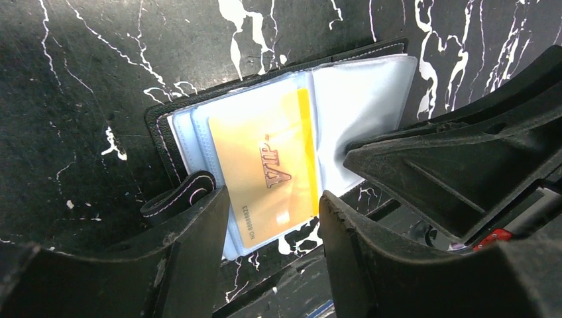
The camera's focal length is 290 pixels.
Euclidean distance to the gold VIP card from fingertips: 0.03 m
